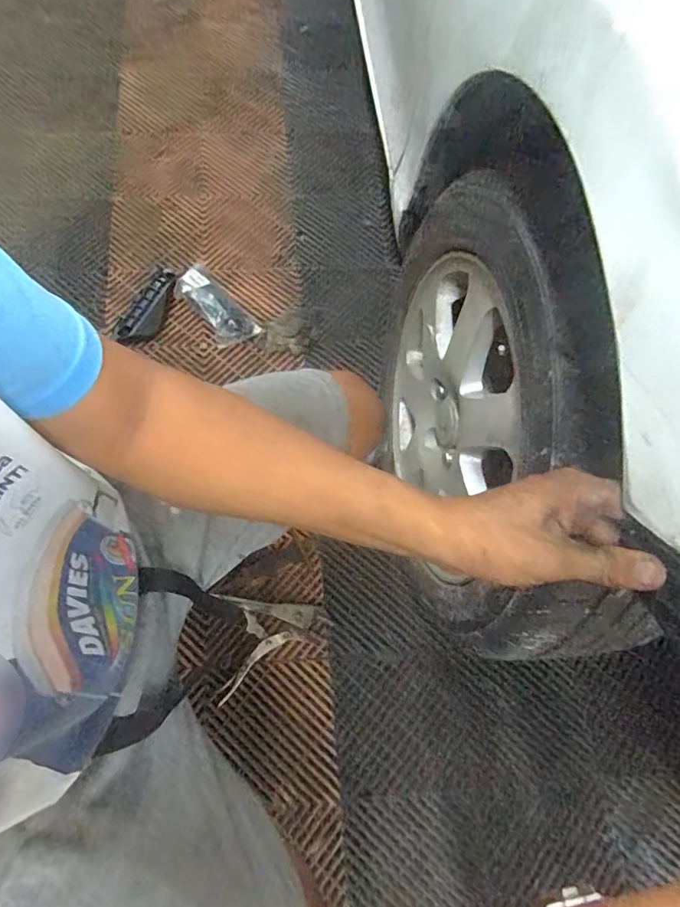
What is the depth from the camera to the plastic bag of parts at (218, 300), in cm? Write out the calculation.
Opposite edges: (185, 271), (250, 340)
True span across the view: about 19.2 cm
Span in pixels = sqrt((250 - 185)^2 + (340 - 271)^2) = 95 px
Focal length: about 500 px
Distance from the camera = focal length * true span / span in pixels = 500 * 19.2 / 95 = 101.1 cm
